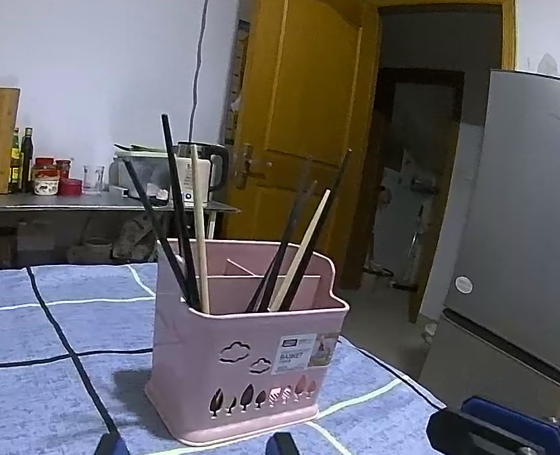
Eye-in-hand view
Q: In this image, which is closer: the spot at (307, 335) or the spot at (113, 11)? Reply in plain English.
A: That would be the spot at (307, 335).
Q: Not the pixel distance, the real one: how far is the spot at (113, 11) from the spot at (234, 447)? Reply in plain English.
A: Approximately 1.836 m.
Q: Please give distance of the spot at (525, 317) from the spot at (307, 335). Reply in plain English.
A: Roughly 0.966 m in a straight line.
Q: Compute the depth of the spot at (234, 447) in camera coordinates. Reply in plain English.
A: Close to 0.286 m.
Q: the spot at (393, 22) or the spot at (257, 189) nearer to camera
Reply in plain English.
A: The spot at (257, 189), I think.
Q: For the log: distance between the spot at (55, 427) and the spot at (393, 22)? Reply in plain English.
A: It's about 3.859 m.
